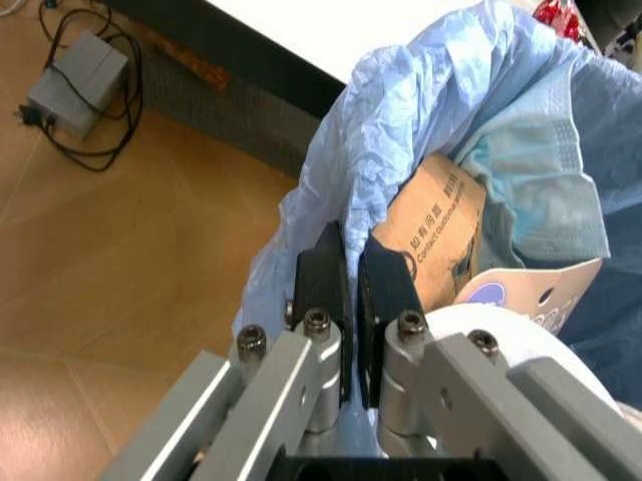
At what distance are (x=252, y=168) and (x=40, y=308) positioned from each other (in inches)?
24.94

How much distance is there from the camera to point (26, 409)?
0.643m

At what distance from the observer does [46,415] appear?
0.654m

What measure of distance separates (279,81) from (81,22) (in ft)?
3.662

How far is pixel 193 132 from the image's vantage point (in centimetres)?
105.0

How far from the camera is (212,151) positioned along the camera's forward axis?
1.059m

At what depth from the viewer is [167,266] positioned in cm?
86.9

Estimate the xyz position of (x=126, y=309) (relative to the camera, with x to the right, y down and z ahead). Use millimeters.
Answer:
(-466, 121, 788)

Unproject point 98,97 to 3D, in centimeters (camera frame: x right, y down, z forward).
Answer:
(-60.2, -30.0, 88.5)

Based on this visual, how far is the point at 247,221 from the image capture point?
1.032 meters

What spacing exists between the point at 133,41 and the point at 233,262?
2.024 feet

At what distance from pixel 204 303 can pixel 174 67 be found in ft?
1.762

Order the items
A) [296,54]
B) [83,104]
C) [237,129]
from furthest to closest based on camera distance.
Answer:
[237,129], [83,104], [296,54]

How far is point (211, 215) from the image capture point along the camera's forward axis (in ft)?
3.219

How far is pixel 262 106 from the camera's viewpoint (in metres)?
1.062

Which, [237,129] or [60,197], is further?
[237,129]

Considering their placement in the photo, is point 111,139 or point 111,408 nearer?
point 111,408

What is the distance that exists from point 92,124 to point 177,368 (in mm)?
559

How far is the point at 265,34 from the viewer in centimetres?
19.7

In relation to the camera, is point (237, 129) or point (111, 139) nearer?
point (111, 139)

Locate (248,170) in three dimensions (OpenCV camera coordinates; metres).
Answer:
(-0.236, -0.184, 1.104)

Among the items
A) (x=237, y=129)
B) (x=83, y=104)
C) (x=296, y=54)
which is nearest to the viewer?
(x=296, y=54)

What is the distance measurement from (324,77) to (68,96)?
37.28 inches
